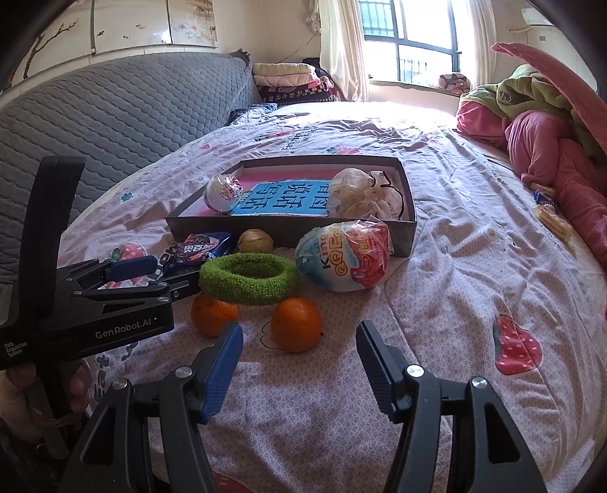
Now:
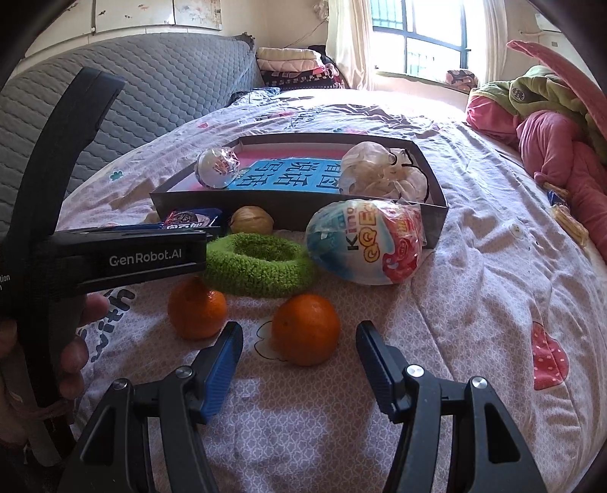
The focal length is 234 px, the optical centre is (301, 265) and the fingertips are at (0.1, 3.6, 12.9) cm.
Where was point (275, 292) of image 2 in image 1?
[259, 301]
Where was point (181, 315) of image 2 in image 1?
[201, 318]
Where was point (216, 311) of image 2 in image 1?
[230, 313]
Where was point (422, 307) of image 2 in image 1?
[392, 305]
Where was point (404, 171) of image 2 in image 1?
[383, 191]
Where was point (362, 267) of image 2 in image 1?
[336, 279]
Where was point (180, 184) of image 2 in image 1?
[191, 208]
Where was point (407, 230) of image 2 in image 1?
[369, 247]
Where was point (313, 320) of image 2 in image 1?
[298, 318]
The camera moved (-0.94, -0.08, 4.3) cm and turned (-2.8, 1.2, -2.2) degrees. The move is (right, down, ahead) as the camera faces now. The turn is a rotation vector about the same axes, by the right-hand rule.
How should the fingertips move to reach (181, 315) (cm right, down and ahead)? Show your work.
Match in image 1: (201, 318)
Lens distortion: too large to triangulate
Estimated depth ≈ 12.5 cm
Right of the camera ≈ -7.2 cm
Down from the camera ≈ 3.0 cm
Offset = (right, down, depth) - fingertips = (-7.2, 3.0, 12.5) - (0.1, 3.6, 12.9) = (-7.3, -0.6, -0.4) cm
Would closing now pinch that exact spot? no
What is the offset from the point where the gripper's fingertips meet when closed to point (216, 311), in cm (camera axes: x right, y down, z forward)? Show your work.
Match in image 1: (230, 313)
Lens distortion: small
With the camera's turn undone = (230, 313) rotated by (2.8, -1.2, 2.2) degrees = (224, 299)
Disparity in y = 299 - 311 = -12 px
Pixels from centre = 299 - 265 = 34 px
Depth = (focal length · move down - pixels from centre · move ahead) / disparity = (234 · (-0.08) - 34 · 4.3) / (-12) = (-18.72 - 146.2) / (-12) = -164.92 / (-12) = 13.7 cm
Right of the camera ≈ -5.3 cm
Down from the camera ≈ 2.9 cm
Offset = (right, down, depth) - fingertips = (-5.3, 2.9, 13.7) - (0.1, 3.6, 12.9) = (-5.4, -0.7, 0.8) cm
Would closing now pinch that exact spot? no
